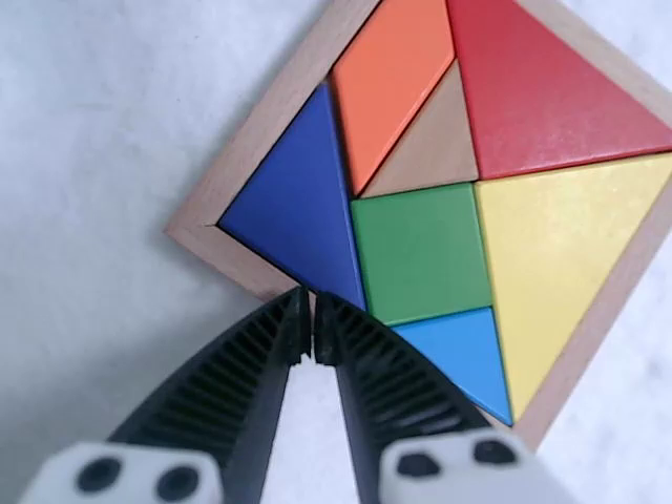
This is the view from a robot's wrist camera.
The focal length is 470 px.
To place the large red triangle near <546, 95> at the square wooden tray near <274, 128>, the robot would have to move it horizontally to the left in the image.
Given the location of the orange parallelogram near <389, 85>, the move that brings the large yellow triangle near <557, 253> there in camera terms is 47 millimeters to the left, 46 millimeters up and 4 millimeters back.
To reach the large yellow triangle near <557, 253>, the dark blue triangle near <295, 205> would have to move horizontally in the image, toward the right.
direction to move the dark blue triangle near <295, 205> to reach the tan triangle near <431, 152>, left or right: right
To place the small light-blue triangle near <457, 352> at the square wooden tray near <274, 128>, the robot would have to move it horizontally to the left in the image.
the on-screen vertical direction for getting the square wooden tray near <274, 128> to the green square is down
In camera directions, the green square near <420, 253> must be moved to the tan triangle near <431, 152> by 3 millimeters to the right, 27 millimeters up and 0 millimeters forward.
